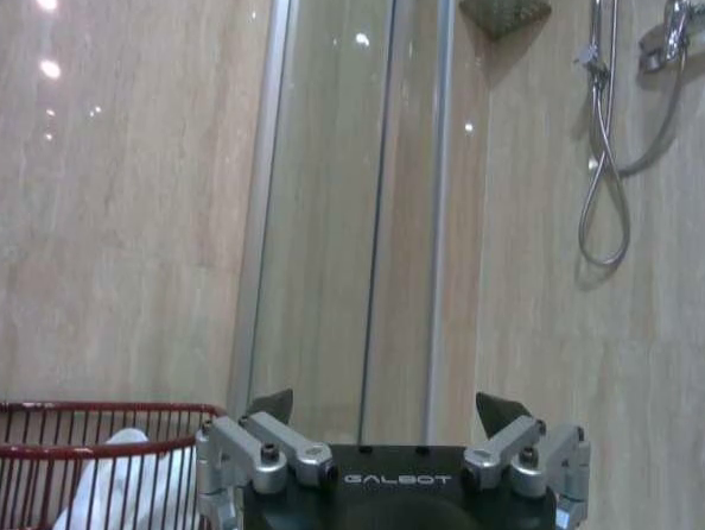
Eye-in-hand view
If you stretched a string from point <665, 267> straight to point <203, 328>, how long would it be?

104.4 centimetres

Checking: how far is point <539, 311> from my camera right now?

109.2 centimetres

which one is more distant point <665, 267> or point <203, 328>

Point <665, 267>

